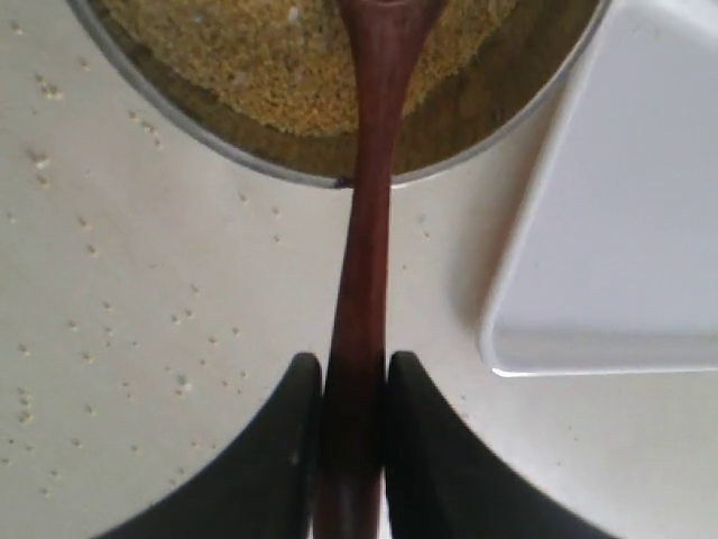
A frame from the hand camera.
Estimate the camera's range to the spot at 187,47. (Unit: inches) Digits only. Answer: 4.9
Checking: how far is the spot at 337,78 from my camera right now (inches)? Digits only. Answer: 5.8
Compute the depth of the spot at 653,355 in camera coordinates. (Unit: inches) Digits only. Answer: 13.3
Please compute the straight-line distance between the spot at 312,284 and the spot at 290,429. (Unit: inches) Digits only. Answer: 5.1
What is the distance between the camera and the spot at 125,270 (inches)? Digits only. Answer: 7.1
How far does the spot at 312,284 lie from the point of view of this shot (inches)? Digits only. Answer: 8.4
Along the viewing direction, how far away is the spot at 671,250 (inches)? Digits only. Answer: 12.4
